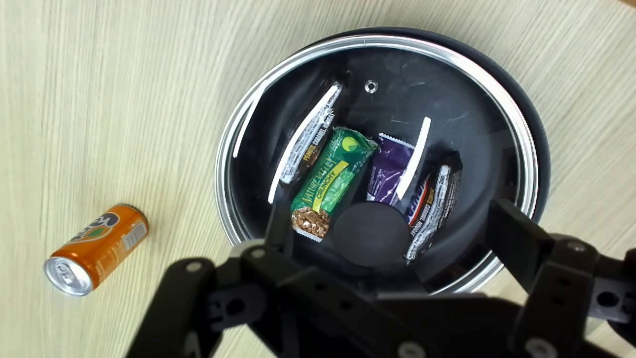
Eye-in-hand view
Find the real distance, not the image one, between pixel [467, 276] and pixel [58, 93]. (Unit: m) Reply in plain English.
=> Pixel [467, 276] and pixel [58, 93] sit about 0.474m from each other.
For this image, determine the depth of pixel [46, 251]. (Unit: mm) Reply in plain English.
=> Pixel [46, 251] has a depth from the camera of 520mm.
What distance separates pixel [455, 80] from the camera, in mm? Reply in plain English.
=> The distance from the camera to pixel [455, 80] is 321mm.
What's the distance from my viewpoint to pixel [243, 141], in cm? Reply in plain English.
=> Pixel [243, 141] has a depth from the camera of 34.1cm.
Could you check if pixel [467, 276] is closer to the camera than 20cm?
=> No.
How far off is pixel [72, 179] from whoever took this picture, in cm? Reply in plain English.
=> Looking through the camera, pixel [72, 179] is about 45.3cm away.
